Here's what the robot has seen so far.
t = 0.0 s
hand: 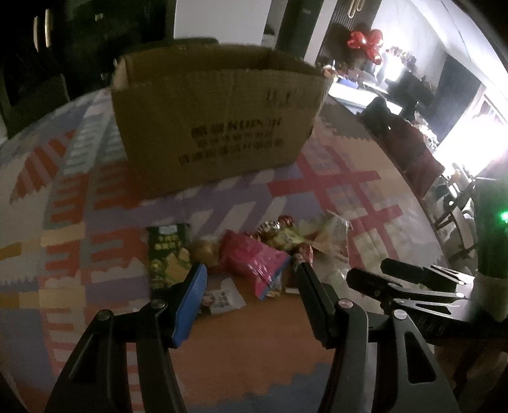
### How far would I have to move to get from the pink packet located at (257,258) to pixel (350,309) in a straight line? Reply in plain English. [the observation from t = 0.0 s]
As the crow flies, the pink packet located at (257,258) to pixel (350,309) is 0.124 meters.

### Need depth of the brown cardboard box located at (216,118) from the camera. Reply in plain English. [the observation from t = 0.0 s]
The estimated depth of the brown cardboard box located at (216,118) from the camera is 0.172 meters.

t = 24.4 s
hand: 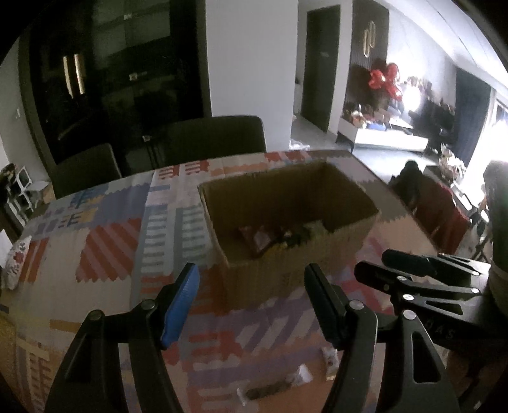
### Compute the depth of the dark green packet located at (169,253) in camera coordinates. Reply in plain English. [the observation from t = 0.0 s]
The camera is separated from the dark green packet located at (169,253) by 0.187 meters.

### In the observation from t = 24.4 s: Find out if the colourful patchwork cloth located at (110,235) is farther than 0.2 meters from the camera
Yes

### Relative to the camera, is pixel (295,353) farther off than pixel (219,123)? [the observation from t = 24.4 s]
No

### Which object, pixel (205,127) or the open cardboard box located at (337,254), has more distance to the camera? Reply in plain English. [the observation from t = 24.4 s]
Comparing the open cardboard box located at (337,254) and pixel (205,127), the more distant object is pixel (205,127).

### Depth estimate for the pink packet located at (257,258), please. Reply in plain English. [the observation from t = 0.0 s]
The camera depth at the pink packet located at (257,258) is 0.182 meters.

